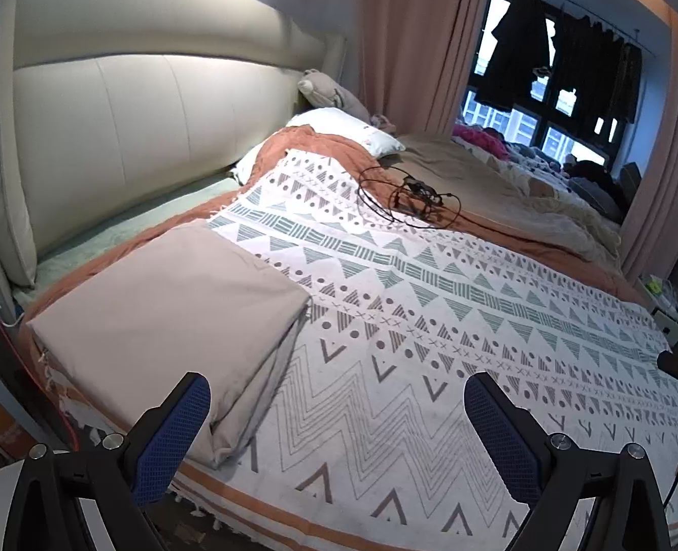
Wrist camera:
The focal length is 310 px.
distance camera to point (515, 281) (cm) = 75.6
camera proximity point (435, 481) vs point (270, 26) = point (435, 481)
point (283, 189) depth (cm) = 82.3
measured distance point (283, 189) to point (183, 506) (cm) = 76.0
Euclidean distance point (381, 392) to point (515, 281) (cm) = 58.7
camera depth of point (425, 446) (cm) = 32.2
